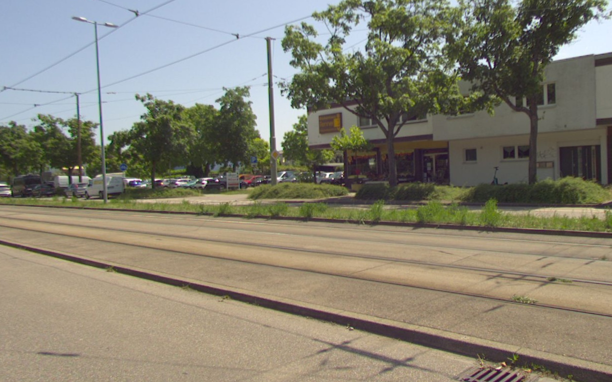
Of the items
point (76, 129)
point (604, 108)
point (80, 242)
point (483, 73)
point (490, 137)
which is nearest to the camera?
point (80, 242)

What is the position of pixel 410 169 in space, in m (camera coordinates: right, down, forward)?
(7.80, -1.57, 36.44)

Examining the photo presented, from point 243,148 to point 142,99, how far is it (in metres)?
10.3

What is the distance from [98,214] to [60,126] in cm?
4059

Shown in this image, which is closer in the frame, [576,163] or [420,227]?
[420,227]

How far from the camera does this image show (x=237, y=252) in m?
10.3

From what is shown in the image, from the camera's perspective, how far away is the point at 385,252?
9188 mm

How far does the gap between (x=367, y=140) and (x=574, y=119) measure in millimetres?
14630

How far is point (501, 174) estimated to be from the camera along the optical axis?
3061 cm

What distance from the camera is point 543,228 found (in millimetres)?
10357

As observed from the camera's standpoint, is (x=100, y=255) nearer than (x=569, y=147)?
Yes

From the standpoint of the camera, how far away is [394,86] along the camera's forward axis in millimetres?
27325

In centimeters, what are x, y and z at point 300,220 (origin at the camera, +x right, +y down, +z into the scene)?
(-13, 91, 1573)

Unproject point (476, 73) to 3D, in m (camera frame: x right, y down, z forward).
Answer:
(7.04, -4.71, 19.89)

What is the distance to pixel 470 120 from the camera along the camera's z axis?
29.9m

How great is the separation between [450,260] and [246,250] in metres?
4.31

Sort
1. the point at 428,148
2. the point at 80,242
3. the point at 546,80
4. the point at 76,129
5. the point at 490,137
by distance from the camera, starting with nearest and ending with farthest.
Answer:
the point at 80,242
the point at 546,80
the point at 490,137
the point at 428,148
the point at 76,129

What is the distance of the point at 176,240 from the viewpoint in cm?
1281

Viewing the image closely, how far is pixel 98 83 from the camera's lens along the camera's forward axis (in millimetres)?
29070

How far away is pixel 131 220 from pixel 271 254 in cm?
1221

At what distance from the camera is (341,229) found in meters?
13.5

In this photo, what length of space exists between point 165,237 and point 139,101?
3772 centimetres

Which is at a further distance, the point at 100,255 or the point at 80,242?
the point at 80,242
